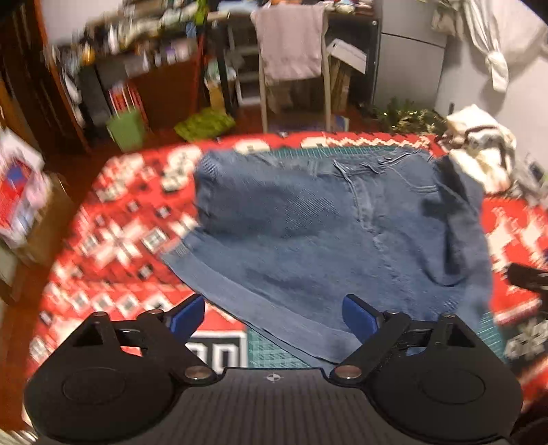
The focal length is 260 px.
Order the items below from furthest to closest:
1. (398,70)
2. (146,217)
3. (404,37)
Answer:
(398,70), (404,37), (146,217)

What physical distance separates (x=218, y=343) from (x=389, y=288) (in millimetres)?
186

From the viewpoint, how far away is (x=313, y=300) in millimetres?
249

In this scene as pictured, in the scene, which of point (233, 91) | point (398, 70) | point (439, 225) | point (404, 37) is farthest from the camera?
point (233, 91)

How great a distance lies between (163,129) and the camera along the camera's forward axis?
158.9 cm

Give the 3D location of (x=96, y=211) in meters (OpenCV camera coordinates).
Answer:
(-0.322, -0.049, 0.377)

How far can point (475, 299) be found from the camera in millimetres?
224

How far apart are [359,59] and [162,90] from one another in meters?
1.297

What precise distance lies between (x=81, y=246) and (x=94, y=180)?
4.505 ft

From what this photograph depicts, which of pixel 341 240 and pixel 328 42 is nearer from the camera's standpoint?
pixel 341 240

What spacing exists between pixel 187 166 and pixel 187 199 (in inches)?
3.72

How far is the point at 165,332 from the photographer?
0.079 m

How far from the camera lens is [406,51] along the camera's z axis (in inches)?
43.18

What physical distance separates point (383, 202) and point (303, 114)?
4.686 ft

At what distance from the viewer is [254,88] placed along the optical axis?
5.436 feet

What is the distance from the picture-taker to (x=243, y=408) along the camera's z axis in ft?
0.155

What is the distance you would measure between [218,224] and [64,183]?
5.167ft

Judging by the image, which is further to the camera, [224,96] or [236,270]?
[224,96]

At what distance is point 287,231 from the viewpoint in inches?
11.30

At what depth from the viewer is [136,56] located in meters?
1.179

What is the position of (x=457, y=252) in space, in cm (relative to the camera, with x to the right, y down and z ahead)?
(21.7, 1.7, 24.6)

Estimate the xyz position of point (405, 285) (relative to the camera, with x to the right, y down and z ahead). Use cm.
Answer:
(14.1, 5.0, 24.6)

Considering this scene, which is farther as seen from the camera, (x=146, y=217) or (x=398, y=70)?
(x=398, y=70)
